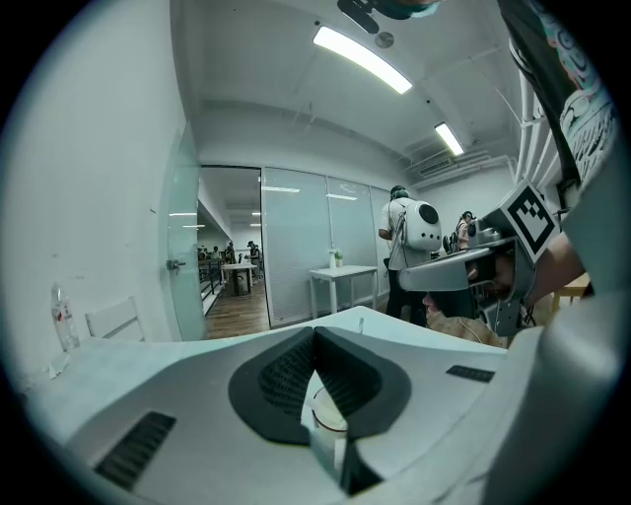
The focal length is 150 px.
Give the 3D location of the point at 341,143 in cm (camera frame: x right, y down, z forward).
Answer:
(55.9, -224.2, 266.6)

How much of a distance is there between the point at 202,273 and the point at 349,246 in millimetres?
3590

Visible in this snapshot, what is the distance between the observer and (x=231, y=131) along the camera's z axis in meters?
1.71

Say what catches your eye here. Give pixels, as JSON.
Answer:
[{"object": "cup", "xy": [330, 415]}]

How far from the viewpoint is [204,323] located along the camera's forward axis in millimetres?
1545

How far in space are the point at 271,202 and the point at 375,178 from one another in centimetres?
247.8

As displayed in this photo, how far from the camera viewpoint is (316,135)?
7.869 ft

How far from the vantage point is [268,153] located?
1993mm

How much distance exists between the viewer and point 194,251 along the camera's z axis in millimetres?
1495

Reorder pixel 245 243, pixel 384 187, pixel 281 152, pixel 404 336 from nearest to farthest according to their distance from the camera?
1. pixel 404 336
2. pixel 281 152
3. pixel 384 187
4. pixel 245 243

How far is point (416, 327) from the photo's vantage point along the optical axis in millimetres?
418

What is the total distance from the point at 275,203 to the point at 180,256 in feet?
4.45

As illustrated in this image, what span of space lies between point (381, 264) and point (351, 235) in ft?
3.41

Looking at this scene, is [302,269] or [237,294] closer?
[302,269]

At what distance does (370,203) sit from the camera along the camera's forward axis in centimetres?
294.7

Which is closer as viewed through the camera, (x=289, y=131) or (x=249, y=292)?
(x=289, y=131)

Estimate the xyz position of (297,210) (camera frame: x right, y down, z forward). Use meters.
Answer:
(-0.260, -0.615, 2.177)

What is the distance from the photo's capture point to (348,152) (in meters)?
2.74
